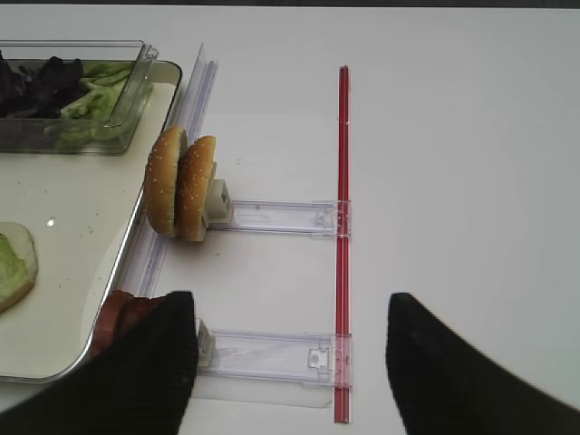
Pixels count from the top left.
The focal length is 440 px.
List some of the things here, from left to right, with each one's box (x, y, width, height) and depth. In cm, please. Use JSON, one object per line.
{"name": "clear plastic container", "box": [0, 41, 158, 113], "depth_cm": 44.4}
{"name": "metal tray", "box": [0, 62, 182, 321], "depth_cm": 42.0}
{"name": "sesame burger bun", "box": [143, 126, 45, 111], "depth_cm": 33.2}
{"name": "sesame burger bun", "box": [176, 136, 40, 105], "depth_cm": 34.6}
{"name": "red strip", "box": [334, 66, 16, 357], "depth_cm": 31.6}

